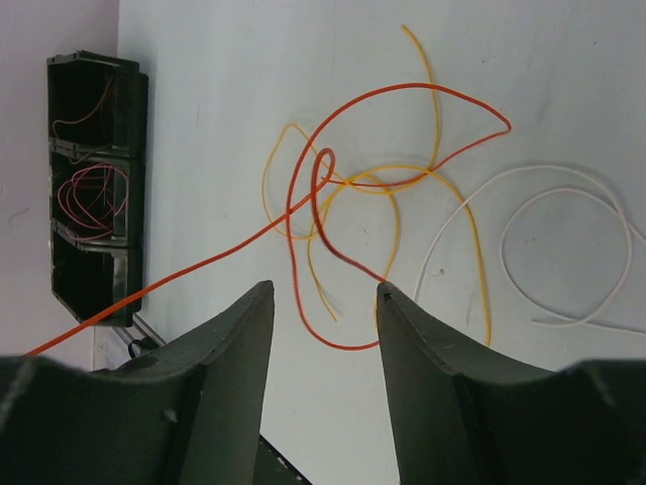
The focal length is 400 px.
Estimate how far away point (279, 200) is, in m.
0.37
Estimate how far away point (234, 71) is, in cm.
40.5
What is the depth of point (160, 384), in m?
0.05
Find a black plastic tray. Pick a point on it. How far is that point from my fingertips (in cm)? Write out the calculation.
Where the fingertips would meet: at (324, 289), depth ≈ 14.9 cm
Black plastic tray: at (82, 76), depth ≈ 52.5 cm
Forward = object depth - fingertip depth = 52.5 - 14.9 = 37.6 cm
Right of the fingertips ≈ -32.9 cm
Down from the fingertips ≈ -24.4 cm
Straight-line distance = sqrt(forward^2 + right^2 + down^2) = sqrt(37.6^2 + (-32.9)^2 + (-24.4)^2) = 55.6 cm
